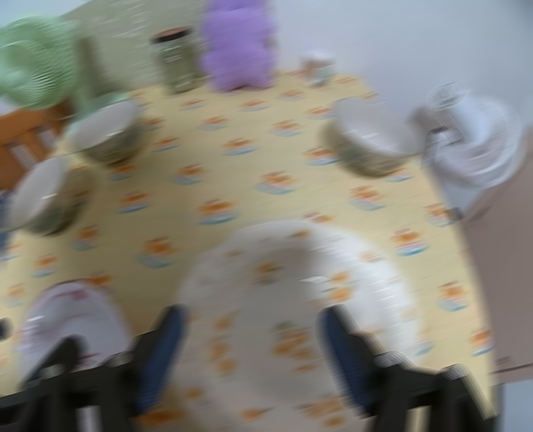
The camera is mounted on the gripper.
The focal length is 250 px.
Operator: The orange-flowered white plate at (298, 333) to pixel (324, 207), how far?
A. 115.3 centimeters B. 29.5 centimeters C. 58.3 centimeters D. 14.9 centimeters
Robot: D. 14.9 centimeters
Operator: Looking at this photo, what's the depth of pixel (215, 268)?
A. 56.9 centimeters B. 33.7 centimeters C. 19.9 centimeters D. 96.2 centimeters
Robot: C. 19.9 centimeters
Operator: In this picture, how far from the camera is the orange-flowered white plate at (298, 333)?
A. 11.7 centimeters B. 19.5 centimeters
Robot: B. 19.5 centimeters
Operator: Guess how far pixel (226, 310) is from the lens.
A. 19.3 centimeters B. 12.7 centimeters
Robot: A. 19.3 centimeters
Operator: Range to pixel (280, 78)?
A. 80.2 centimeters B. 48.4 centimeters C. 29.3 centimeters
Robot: B. 48.4 centimeters
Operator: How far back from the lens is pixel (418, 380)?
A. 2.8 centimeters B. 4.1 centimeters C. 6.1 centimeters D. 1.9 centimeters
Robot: C. 6.1 centimeters
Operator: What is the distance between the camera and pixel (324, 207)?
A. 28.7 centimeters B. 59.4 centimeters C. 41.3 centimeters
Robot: A. 28.7 centimeters
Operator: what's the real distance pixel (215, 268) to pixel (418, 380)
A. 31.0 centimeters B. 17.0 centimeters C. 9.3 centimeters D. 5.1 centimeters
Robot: B. 17.0 centimeters
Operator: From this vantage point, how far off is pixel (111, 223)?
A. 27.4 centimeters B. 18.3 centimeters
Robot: A. 27.4 centimeters
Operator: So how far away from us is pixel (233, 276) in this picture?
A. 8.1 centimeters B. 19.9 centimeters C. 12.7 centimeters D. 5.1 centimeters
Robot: B. 19.9 centimeters
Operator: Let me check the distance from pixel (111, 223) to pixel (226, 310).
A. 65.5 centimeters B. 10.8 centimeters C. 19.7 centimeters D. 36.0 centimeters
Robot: C. 19.7 centimeters
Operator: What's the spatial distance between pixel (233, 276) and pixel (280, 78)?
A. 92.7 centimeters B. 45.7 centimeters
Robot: B. 45.7 centimeters
